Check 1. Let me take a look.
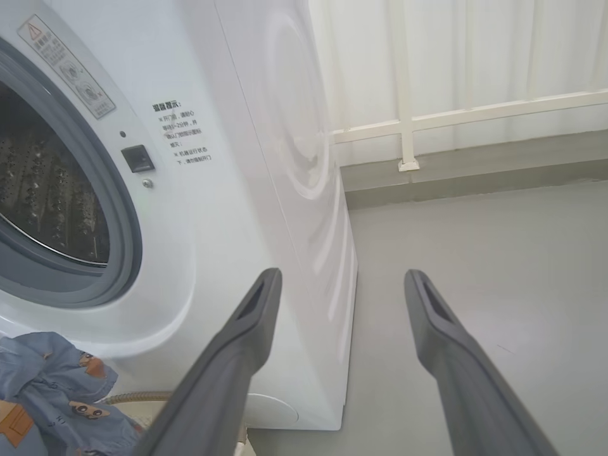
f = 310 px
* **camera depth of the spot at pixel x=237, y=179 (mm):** 261
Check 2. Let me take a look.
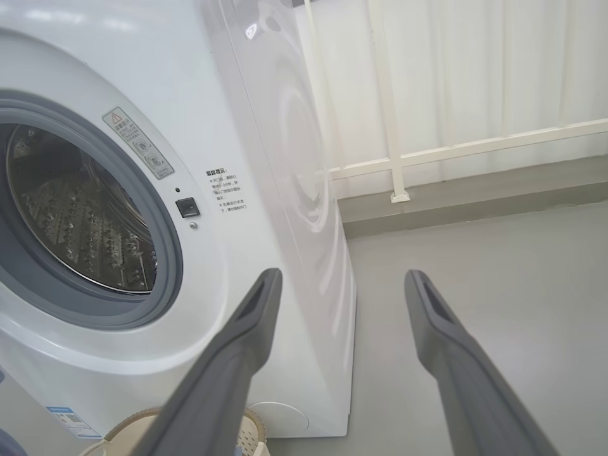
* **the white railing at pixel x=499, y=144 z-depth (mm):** 1129
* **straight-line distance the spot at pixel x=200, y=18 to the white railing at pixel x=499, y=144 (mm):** 1191
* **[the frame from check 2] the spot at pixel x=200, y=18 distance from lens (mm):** 275
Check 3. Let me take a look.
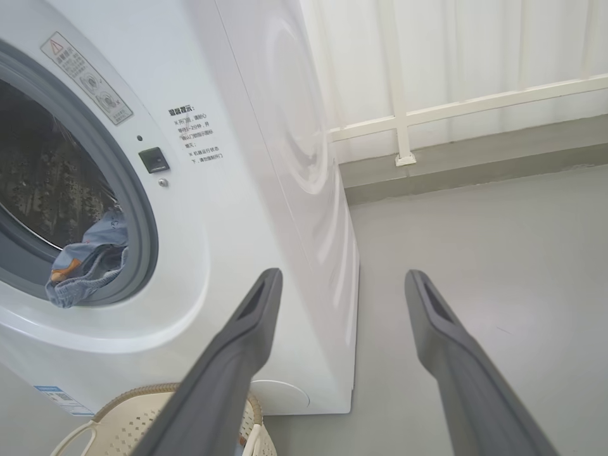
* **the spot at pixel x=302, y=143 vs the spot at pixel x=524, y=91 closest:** spot at pixel x=302, y=143
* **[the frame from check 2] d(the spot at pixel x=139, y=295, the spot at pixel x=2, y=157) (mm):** 275
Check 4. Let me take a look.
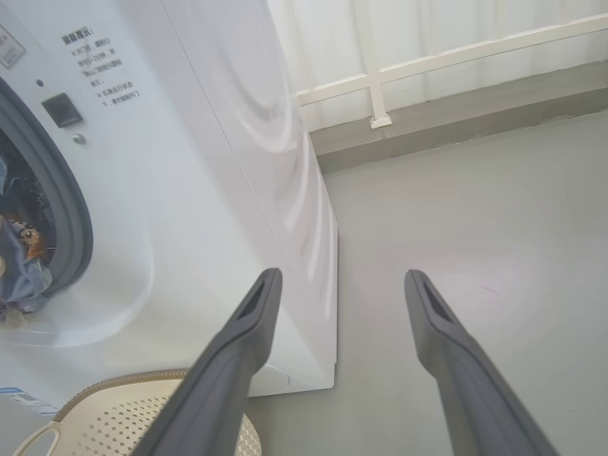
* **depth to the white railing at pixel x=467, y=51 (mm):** 1004
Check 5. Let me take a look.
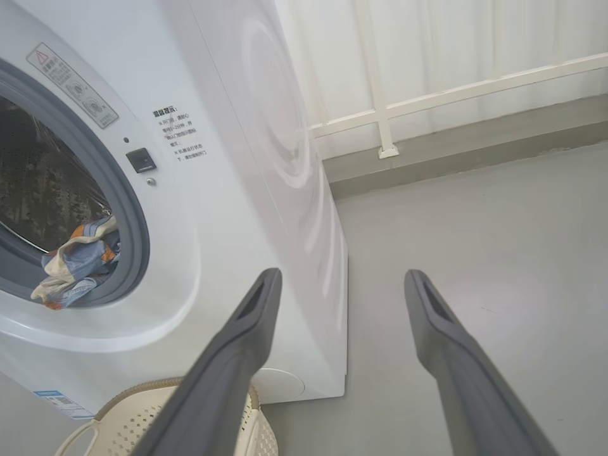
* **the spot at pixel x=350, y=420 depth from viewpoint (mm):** 490
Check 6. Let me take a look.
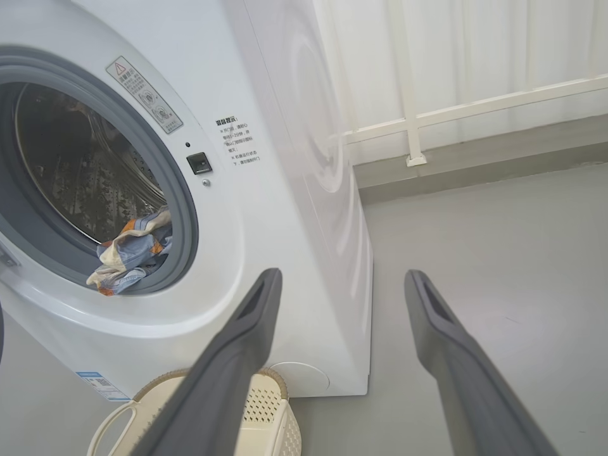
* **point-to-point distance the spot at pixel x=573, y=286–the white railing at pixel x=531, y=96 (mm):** 780
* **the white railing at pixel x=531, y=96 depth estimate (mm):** 1041
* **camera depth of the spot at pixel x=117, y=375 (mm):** 634
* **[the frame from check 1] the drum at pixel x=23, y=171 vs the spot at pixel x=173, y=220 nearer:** spot at pixel x=173, y=220
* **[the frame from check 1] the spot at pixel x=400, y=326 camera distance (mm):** 628
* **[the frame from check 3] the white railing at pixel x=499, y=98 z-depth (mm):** 1040
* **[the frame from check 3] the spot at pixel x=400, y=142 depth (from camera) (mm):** 1170
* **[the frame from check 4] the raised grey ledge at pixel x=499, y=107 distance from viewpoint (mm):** 961
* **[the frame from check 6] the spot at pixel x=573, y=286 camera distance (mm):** 579
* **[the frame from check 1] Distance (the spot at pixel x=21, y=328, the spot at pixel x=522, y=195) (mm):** 1231
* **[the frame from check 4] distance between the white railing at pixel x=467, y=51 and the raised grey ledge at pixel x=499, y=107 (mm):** 214
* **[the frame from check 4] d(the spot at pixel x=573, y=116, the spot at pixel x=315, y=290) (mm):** 1024
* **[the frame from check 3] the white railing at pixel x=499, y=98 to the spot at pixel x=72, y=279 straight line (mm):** 1258
